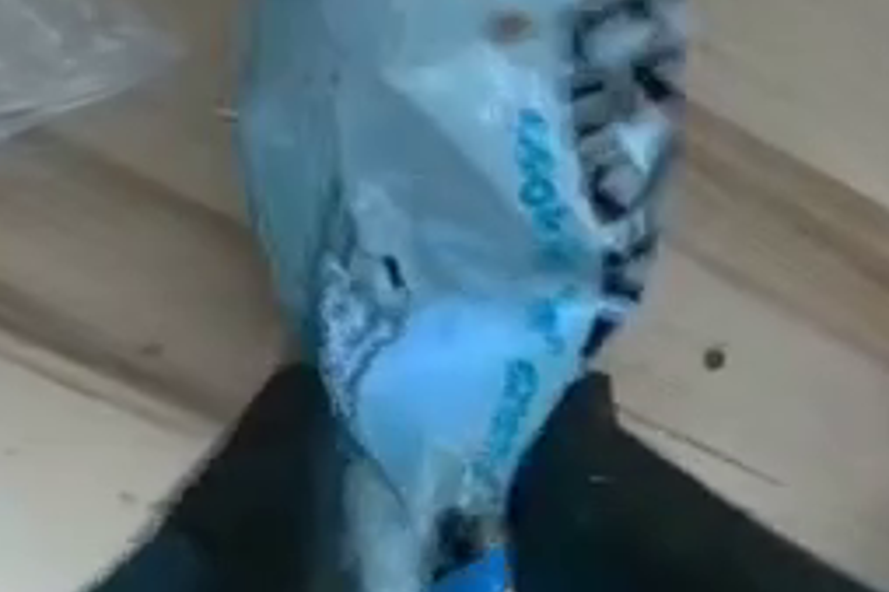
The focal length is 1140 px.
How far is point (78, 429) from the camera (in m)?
0.105
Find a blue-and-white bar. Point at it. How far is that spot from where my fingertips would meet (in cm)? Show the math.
Where the fingertips would meet: at (452, 436), depth: about 10.9 cm
Blue-and-white bar: at (453, 145), depth: about 7.6 cm
Forward = object depth - fingertip depth = 7.6 - 10.9 = -3.3 cm
Right of the fingertips: about -0.3 cm
Down from the fingertips: about -2.5 cm
Total distance = sqrt(forward^2 + right^2 + down^2) = sqrt((-3.3)^2 + (-0.3)^2 + (-2.5)^2) = 4.2 cm
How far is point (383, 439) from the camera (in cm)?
8.6
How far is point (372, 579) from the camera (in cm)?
9.0
